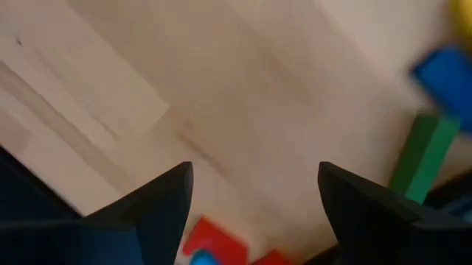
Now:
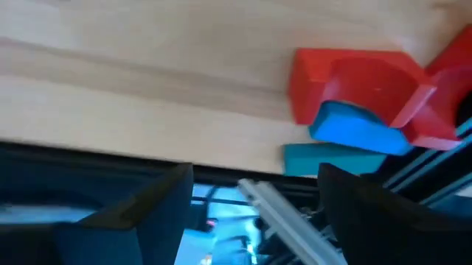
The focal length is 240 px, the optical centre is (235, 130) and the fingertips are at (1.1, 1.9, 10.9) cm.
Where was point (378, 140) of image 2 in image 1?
out of view
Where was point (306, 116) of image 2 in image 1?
[188, 251]
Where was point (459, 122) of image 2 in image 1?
out of view
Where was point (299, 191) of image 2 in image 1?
out of view
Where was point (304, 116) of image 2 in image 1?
[186, 250]
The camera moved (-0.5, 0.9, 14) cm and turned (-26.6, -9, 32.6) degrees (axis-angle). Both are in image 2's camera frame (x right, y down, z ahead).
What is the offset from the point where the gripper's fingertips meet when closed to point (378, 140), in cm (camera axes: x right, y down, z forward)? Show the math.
In image 1: out of view, so can't triangulate
Depth by eye ≈ 15.3 cm
Right of the camera = (x - centre x) * depth / focal length = (378 - 235) * 15.3 / 240 = 9.1 cm
Down from the camera = (y - centre y) * depth / focal length = (140 - 130) * 15.3 / 240 = 0.6 cm
From the fingertips = (right, down, depth) - fingertips = (9.1, 0.6, 15.3) - (1.1, 1.9, 10.9) = (8.0, -1.3, 4.4) cm
Is that point where the fingertips would close? no
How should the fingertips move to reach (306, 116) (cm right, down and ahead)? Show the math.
In image 1: (188, 251)
Lens distortion: small
With the camera's turn undone = (188, 251) rotated by (26.6, 9, -32.6) degrees = (263, 131)
Disparity in x = 263 - 306 = -43 px
Pixels from centre = 263 - 235 = 28 px
Depth = (focal length * move right - pixels from centre * move ahead) / disparity = (240 * (-0.5) - 28 * 14) / (-43) = (-120 - 392) / (-43) = -512 / (-43) = 11.9 cm
Right of the camera = (x - centre x) * depth / focal length = (306 - 235) * 11.9 / 240 = 3.5 cm
Down from the camera = (y - centre y) * depth / focal length = (116 - 130) * 11.9 / 240 = -0.7 cm
From the fingertips = (right, down, depth) - fingertips = (3.5, -0.7, 11.9) - (1.1, 1.9, 10.9) = (2.4, -2.6, 1.0) cm
Is that point where the fingertips would close? no
